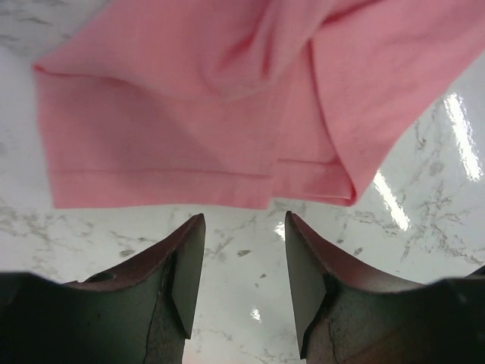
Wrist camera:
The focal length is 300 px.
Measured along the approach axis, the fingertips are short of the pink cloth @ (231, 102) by 66 millimetres.
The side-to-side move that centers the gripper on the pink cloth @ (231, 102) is 7 millimetres to the left.
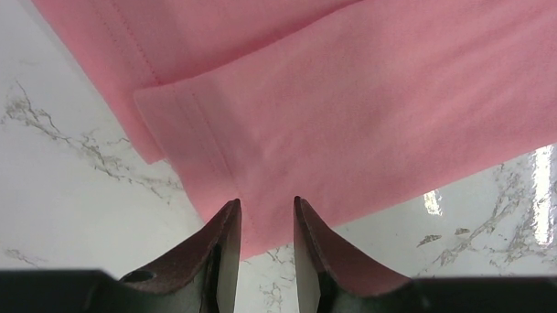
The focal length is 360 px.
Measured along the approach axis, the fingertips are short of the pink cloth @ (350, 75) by 49 millimetres.
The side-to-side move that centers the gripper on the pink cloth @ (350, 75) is 37 millimetres to the right.
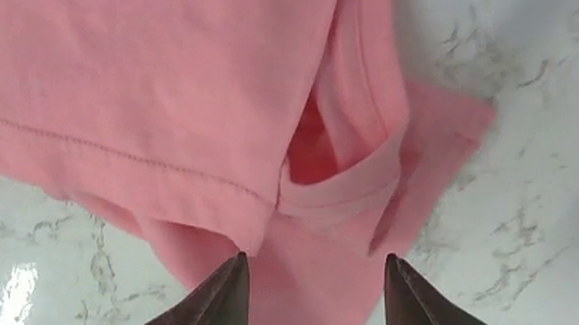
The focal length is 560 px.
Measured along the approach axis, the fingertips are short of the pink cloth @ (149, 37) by 91 millimetres.
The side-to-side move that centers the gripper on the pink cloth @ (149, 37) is 59 millimetres to the left.
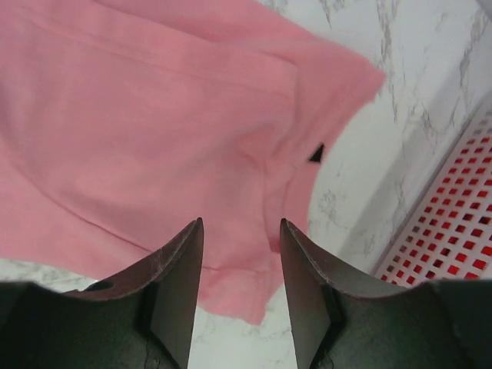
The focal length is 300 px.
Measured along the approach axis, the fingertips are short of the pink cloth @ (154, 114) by 84 millimetres.
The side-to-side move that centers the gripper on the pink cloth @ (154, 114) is 57 millimetres to the left.
